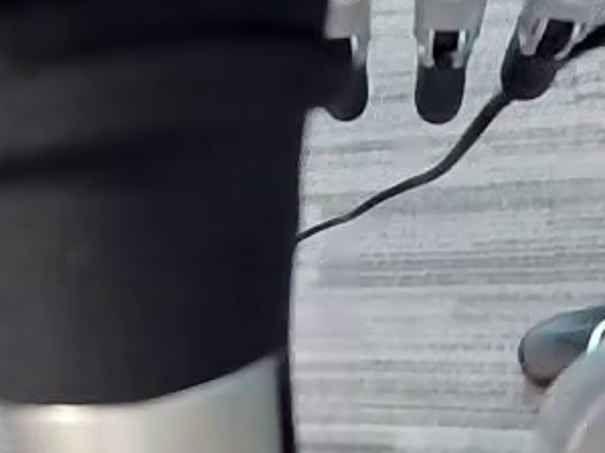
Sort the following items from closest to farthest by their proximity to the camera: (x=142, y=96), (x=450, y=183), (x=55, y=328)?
(x=142, y=96)
(x=55, y=328)
(x=450, y=183)

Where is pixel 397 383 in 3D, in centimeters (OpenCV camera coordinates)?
(9.3, 15.6, 59.7)

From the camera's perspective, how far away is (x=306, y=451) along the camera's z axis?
609mm

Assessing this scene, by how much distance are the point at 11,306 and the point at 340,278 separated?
1.884ft

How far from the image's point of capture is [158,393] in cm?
7.3

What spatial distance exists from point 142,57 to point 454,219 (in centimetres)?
59.3

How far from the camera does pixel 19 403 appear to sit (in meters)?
0.07

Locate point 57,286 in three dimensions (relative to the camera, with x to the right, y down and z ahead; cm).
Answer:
(-2.5, 0.6, 6.4)

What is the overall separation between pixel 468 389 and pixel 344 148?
0.28 meters

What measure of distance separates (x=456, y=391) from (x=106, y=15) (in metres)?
0.58

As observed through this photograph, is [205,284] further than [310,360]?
No

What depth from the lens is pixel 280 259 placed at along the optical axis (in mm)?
63

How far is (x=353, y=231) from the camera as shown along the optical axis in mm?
646

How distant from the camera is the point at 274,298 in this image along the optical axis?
0.211 ft

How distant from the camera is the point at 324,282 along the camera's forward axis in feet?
2.11

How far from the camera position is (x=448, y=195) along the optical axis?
2.047 feet

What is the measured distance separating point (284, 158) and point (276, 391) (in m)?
0.04

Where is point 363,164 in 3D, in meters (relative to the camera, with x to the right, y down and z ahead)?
(0.065, -0.066, 0.660)

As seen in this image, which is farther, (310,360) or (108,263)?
(310,360)

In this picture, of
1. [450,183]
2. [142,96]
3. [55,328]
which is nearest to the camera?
[142,96]

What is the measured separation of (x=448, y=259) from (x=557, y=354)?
14.1 cm

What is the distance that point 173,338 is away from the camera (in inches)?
2.72

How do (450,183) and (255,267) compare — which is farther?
(450,183)
